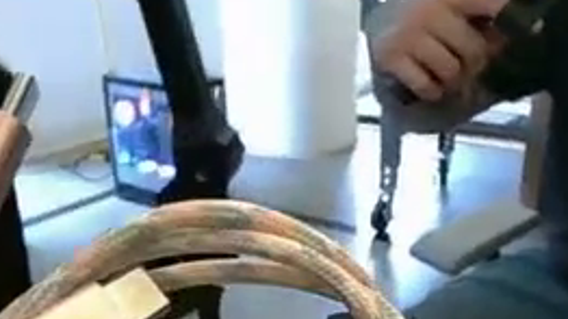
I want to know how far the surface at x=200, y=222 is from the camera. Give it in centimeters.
11.1

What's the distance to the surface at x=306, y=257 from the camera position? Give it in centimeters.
10.3

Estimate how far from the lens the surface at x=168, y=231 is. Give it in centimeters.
11.2

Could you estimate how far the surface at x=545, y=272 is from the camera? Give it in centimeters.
81.3

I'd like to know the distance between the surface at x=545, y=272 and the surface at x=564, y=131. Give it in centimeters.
18.0

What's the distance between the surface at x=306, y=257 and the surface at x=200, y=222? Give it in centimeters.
1.8

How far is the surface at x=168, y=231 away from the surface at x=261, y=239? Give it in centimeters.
1.6

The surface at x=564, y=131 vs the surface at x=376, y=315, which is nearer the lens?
surface at x=376, y=315

